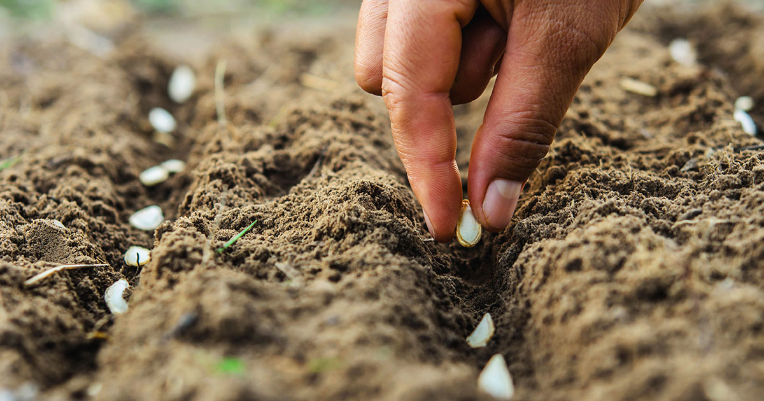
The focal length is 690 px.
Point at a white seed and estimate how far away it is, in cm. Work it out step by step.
Pixel: (467, 226)
Edge pixels: (465, 199), (470, 247)
Apparent size = sqrt((470 - 465)^2 + (247 - 199)^2) = 48 px
Physical size ≈ 1.5 cm
Depth = focal length * physical size / apparent size = 690 * 1.5 / 48 = 21.6 cm
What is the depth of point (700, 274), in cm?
16.3
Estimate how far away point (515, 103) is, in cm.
19.3
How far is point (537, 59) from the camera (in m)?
0.189
